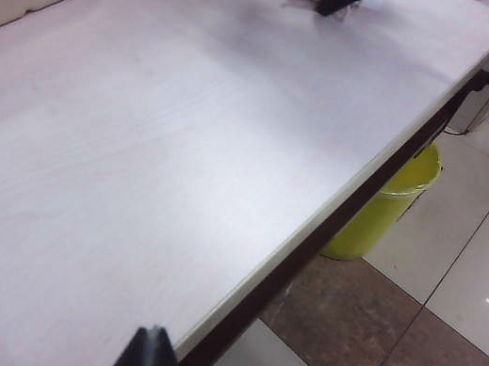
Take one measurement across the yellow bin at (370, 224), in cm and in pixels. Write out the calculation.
Real size: about 31.6 cm
Edge pixels: (336, 258), (439, 155)
Apparent size = sqrt((439 - 336)^2 + (258 - 155)^2) = 146 px
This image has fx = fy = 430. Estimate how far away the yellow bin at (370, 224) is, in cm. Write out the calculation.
Distance from the camera = focal length * real size / apparent size = 430 * 31.6 / 146 = 93.1 cm
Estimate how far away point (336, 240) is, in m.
0.954
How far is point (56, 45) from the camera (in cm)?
28.0
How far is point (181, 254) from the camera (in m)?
0.189
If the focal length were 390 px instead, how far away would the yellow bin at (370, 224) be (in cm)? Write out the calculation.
Distance from the camera = focal length * real size / apparent size = 390 * 31.6 / 146 = 84.4 cm
